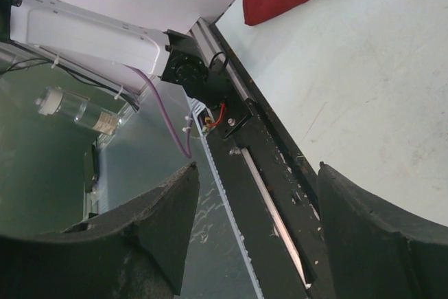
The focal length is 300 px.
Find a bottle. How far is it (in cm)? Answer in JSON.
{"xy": [60, 103], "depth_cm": 75.7}
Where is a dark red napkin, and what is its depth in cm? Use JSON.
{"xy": [265, 5], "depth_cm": 57.5}
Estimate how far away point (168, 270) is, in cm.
9.9
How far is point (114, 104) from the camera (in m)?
0.859
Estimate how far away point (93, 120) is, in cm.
81.9
